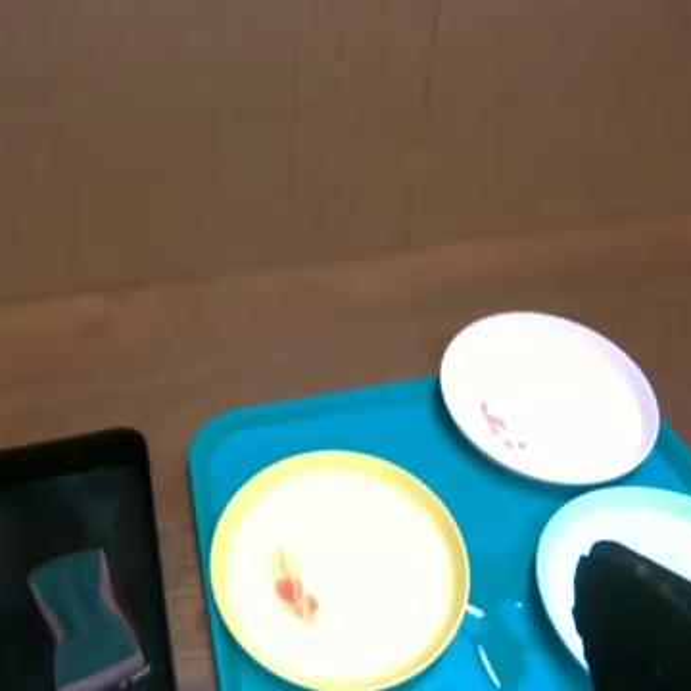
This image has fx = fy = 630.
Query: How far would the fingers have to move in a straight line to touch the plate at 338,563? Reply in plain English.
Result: The gap between the jaw tips and the plate at 338,563 is about 39.6 cm.
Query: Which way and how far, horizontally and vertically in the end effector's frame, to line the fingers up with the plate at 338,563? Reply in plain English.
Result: To line the gripper up with the plate at 338,563 in its own frame, it should move 4.8 cm to the right and 27.9 cm down.
